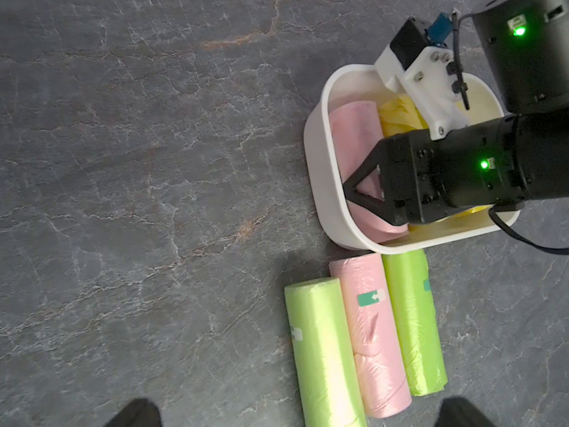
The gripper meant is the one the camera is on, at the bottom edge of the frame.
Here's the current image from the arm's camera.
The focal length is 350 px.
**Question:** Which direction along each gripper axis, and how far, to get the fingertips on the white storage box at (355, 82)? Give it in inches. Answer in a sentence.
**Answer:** The three-part move needed to put the fingertips on the white storage box is 2.3 inches to the right, 2.1 inches up and 10.8 inches forward.

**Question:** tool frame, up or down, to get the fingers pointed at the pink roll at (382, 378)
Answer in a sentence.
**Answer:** For pointing at the pink roll at (382, 378), the required vertical shift in the gripper frame is down.

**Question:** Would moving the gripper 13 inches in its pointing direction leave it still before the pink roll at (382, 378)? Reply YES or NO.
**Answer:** NO

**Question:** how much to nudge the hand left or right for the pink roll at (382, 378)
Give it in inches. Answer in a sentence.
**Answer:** In the left-right direction, the pink roll at (382, 378) is displaced from the claw by 3.0 inches to the right.

